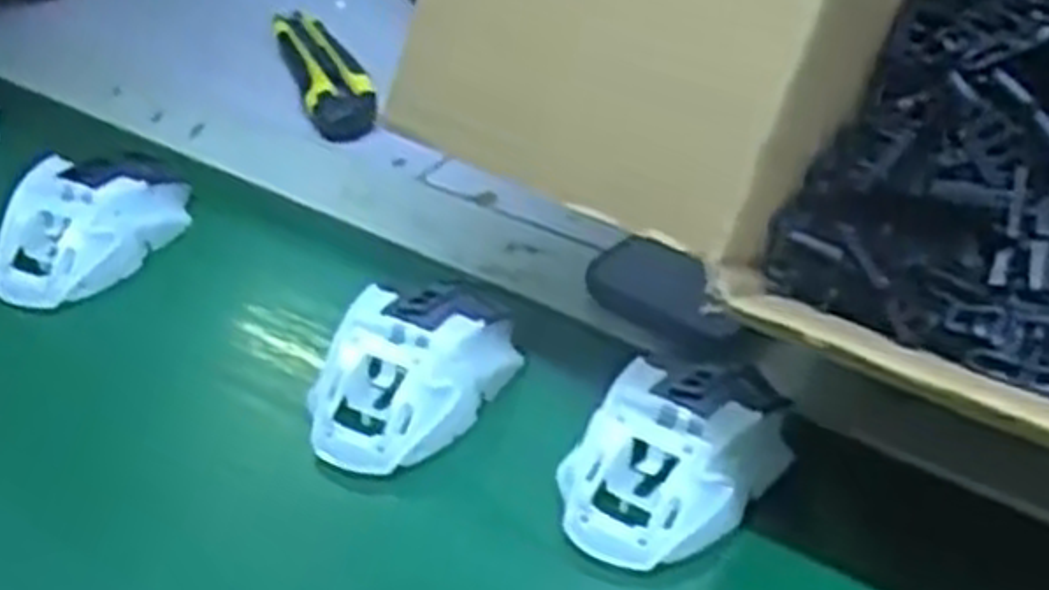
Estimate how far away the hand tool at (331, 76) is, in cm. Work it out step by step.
Opposite edges: (300, 10), (352, 141)
Physical size across the view ≈ 8.4 cm
Apparent size = √((352 − 300)² + (141 − 10)²) = 141 px
Focal length ≈ 1230 px
Depth = focal length × physical size / apparent size = 1230 × 8.4 / 141 = 73.3 cm
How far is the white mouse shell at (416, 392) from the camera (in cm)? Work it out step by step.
Opposite edges: (319, 369), (520, 369)
Physical size across the view ≈ 8.4 cm
Apparent size = 520 − 319 = 201 px
Depth = focal length × physical size / apparent size = 1230 × 8.4 / 201 = 51.4 cm
